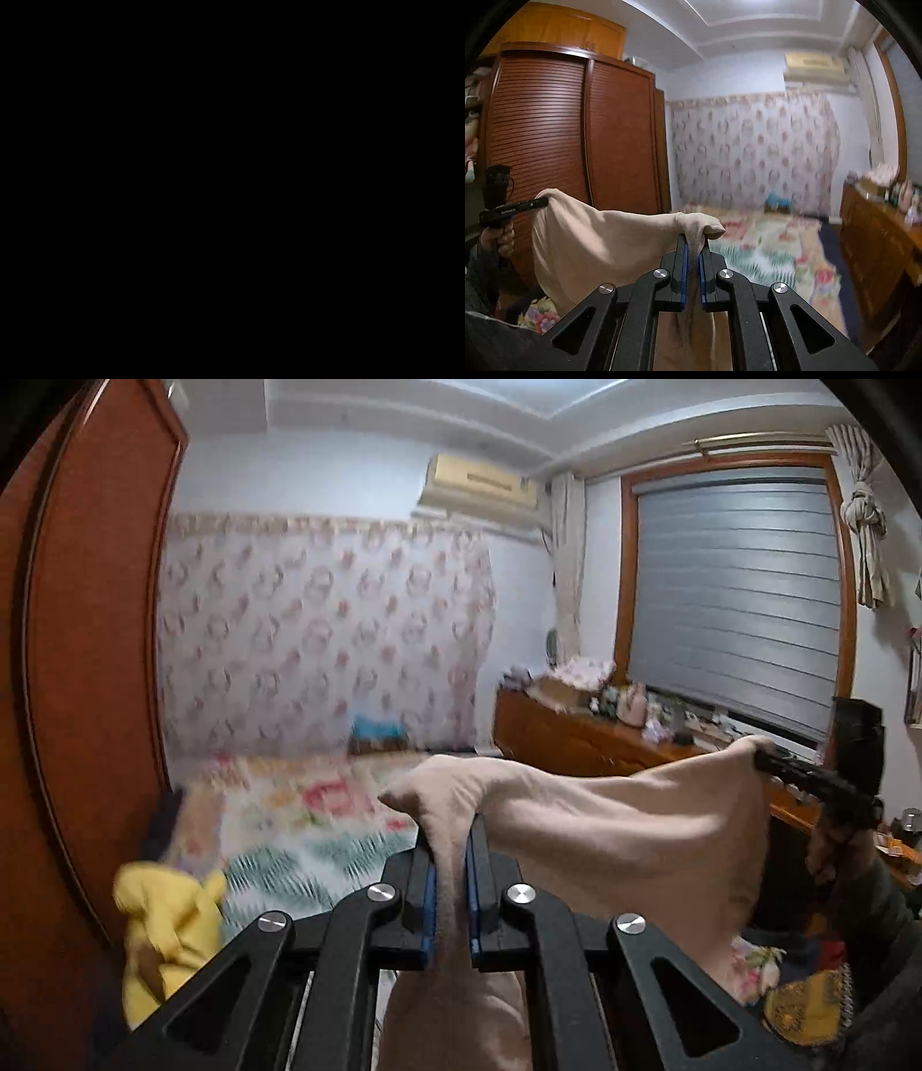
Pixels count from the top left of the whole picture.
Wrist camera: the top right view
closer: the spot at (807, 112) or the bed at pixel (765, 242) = the bed at pixel (765, 242)
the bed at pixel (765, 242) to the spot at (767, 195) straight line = 4 ft
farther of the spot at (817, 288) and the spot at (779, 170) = the spot at (779, 170)
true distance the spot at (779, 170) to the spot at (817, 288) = 5 ft
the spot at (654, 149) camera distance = 5 ft
